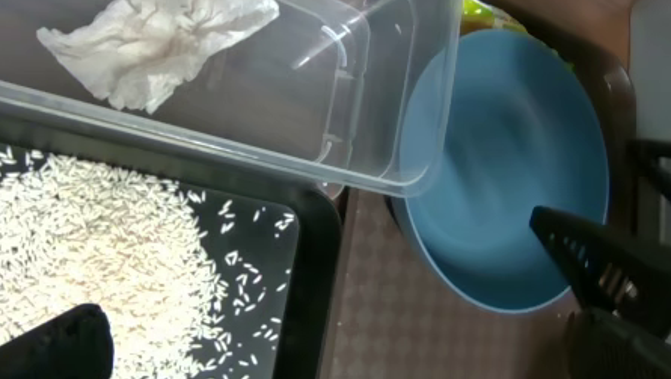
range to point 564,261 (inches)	9.8
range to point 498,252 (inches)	15.5
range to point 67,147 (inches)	10.3
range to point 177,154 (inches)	11.1
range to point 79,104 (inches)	7.0
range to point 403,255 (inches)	14.2
